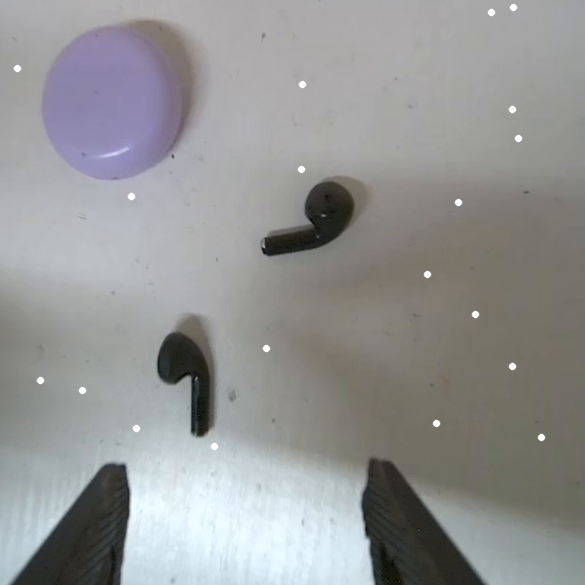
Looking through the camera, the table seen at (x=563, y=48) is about 14.3 centimeters away.
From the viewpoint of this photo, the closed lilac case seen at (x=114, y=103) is 15.0 centimeters away.
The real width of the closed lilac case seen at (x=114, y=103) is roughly 4.8 centimeters.
